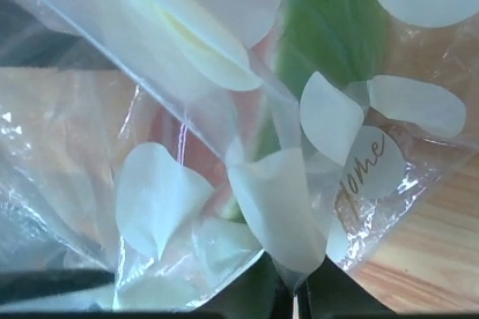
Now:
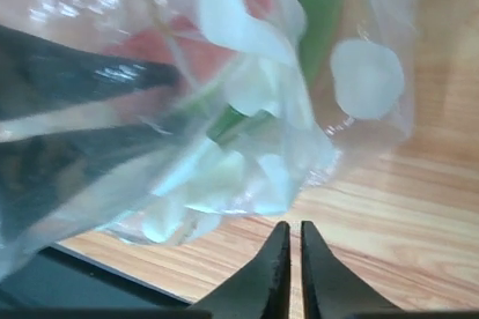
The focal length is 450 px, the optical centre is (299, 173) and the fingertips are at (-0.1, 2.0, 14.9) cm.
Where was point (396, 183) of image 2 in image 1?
[463, 200]
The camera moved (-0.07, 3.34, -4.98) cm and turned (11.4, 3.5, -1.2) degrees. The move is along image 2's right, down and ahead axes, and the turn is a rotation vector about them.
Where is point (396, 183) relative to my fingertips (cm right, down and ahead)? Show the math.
Match in image 1: (463, 200)
Lens distortion: small
Corrected for the turn = (463, 200) rotated by (-11.4, -3.5, 1.2) degrees = (436, 294)
Shift in y = 294 − 183 = 111 px
Pixels from centre = 294 − 173 = 121 px
Depth = (focal length × move down − pixels from centre × move ahead) / shift = (450 × 3.34 − 121 × (-4.98)) / 111 = (1503 − (-602.58)) / 111 = 2105.58 / 111 = 19.0 cm
Right of the camera = (x − centre x) × depth / focal length = (396 − 299) × 19.0 / 450 = 4.1 cm
Down from the camera = (y − centre y) × depth / focal length = (183 − 173) × 19.0 / 450 = 0.4 cm
Offset = (right, down, depth) − fingertips = (4.1, 0.4, 19.0) − (-0.1, 2.0, 14.9) = (4.2, -1.6, 4.1) cm
Is that point where the fingertips would close? no
